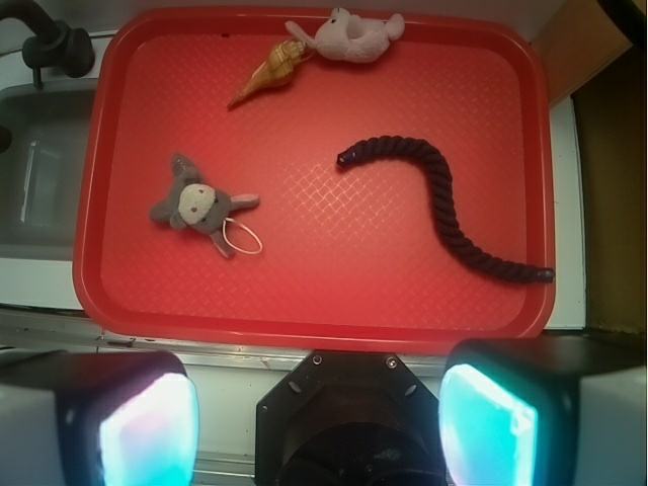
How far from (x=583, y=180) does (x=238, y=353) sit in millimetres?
349

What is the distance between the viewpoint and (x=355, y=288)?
0.935 feet

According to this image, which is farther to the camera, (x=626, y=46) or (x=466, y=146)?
(x=466, y=146)

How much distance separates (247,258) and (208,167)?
0.090 metres

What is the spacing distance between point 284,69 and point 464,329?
268mm

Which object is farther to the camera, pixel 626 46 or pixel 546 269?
pixel 546 269

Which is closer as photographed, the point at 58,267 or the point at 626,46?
the point at 626,46

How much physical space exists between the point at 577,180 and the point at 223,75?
13.50 inches

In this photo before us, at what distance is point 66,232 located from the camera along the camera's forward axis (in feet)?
1.008

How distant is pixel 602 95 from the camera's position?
0.263m

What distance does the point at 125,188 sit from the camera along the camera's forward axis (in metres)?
0.299

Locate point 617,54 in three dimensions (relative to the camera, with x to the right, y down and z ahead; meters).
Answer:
(0.222, -0.139, 0.206)

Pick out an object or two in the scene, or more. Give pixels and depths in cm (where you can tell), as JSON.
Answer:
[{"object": "rope", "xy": [438, 199]}, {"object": "tray", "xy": [315, 318], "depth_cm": 28.4}]

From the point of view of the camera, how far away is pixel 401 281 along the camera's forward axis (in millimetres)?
285

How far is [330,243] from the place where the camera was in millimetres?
289

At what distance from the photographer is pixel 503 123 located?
29.6 centimetres

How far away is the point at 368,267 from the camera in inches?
11.27

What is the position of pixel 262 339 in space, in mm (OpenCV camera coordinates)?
(-37, 76, 275)
